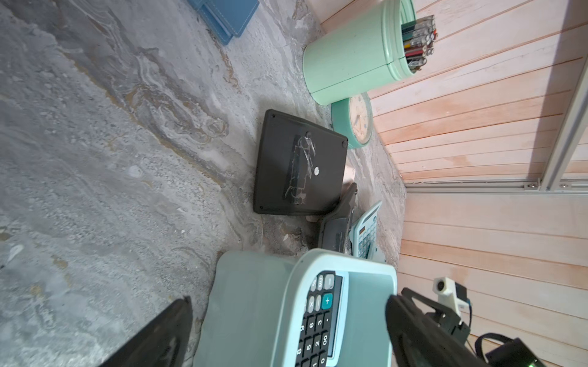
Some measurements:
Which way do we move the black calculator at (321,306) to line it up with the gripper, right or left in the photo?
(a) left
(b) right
a
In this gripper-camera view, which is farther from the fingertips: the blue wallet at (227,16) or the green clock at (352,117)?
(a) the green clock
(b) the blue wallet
a
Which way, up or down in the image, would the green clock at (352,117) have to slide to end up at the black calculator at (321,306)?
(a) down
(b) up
a
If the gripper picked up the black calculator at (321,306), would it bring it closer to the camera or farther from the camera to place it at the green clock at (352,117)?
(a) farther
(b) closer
a
